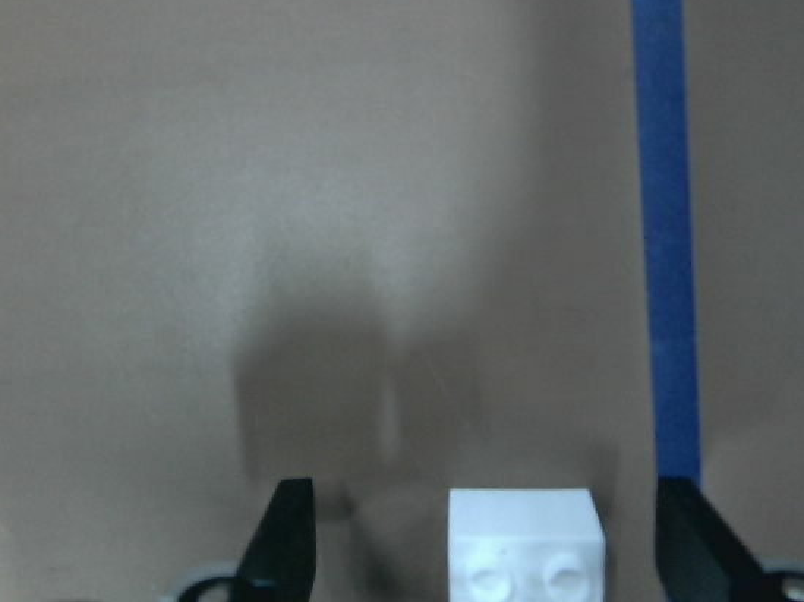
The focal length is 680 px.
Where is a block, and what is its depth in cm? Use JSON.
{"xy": [523, 544], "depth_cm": 14.7}
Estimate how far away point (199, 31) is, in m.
0.14
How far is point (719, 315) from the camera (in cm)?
15.3
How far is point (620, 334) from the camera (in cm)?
15.5
